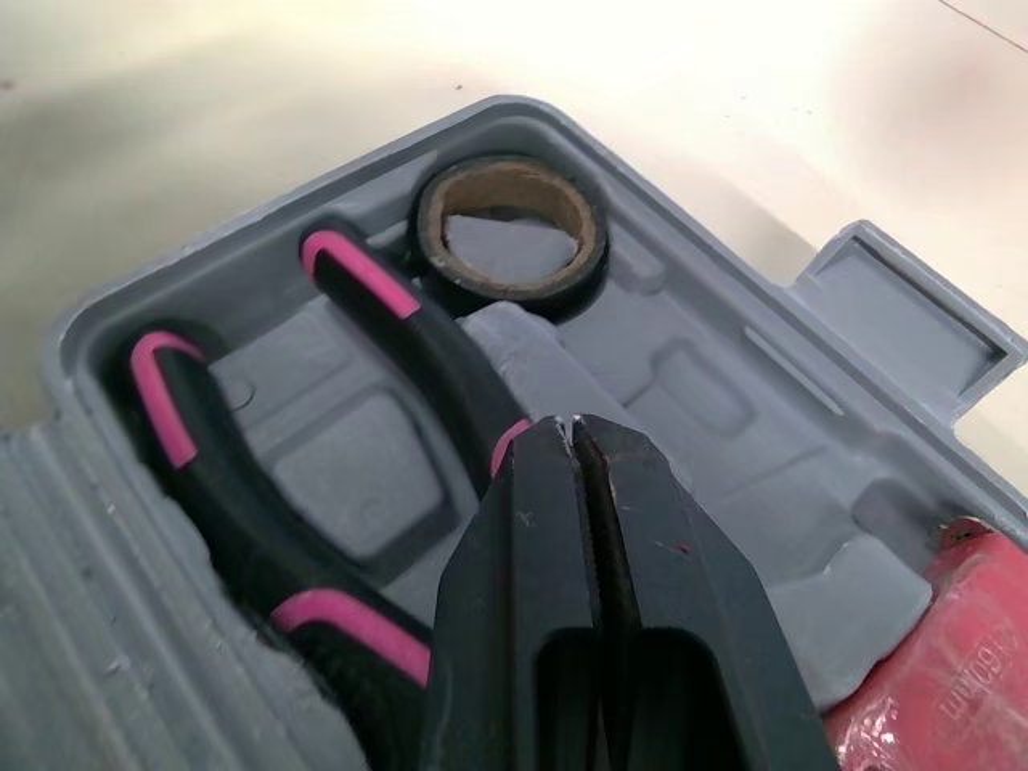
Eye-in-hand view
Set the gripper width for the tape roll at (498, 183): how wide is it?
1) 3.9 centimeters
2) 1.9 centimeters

1

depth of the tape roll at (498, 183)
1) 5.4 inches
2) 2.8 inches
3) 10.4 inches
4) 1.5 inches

1

